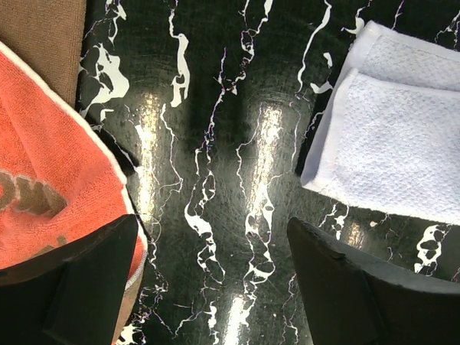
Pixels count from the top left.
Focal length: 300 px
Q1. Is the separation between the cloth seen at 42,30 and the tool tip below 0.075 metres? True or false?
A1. False.

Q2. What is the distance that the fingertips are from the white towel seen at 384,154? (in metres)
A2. 0.174 metres.

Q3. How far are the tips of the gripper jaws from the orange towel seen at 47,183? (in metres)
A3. 0.159 metres.

